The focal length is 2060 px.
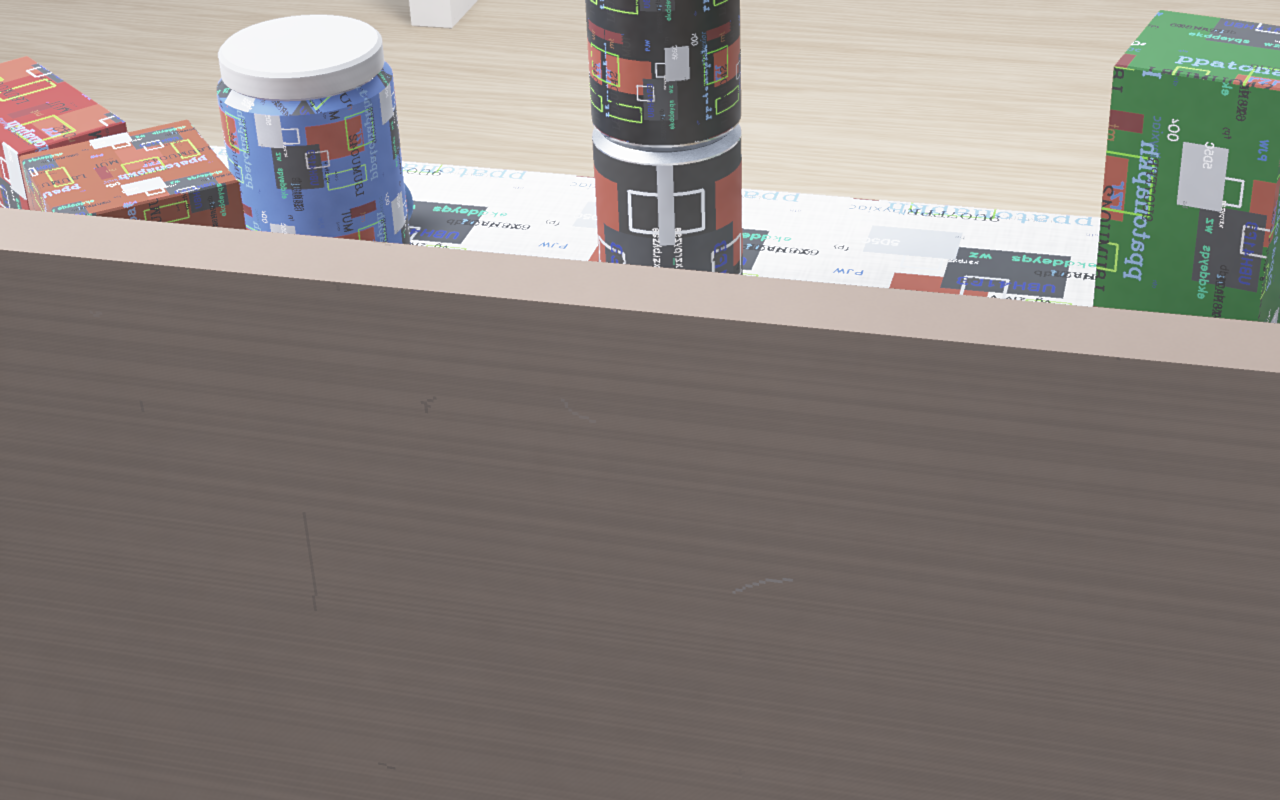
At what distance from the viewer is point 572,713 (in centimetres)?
49.6

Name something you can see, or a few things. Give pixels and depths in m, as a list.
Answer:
- jar (314, 129): 0.998 m

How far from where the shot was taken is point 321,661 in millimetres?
509

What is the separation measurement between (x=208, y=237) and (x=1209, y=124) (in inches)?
20.79

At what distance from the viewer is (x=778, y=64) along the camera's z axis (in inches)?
146.78

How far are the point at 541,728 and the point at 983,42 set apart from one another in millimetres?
3426

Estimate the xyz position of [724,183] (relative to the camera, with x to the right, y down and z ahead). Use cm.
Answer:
(4.1, -10.6, 100.6)

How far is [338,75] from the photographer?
3.261 feet

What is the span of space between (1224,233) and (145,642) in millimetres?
543

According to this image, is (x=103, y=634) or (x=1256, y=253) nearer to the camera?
(x=103, y=634)

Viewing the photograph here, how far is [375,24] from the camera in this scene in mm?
3978

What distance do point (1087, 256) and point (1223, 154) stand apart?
24.8 cm

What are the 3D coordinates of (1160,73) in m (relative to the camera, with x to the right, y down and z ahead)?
(0.219, -0.138, 0.866)

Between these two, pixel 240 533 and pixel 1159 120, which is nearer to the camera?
pixel 240 533

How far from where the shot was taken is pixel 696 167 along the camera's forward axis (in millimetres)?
991

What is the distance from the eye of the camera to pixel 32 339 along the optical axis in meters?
0.48

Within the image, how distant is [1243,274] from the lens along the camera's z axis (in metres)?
0.89

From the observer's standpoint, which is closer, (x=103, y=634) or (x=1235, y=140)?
(x=103, y=634)
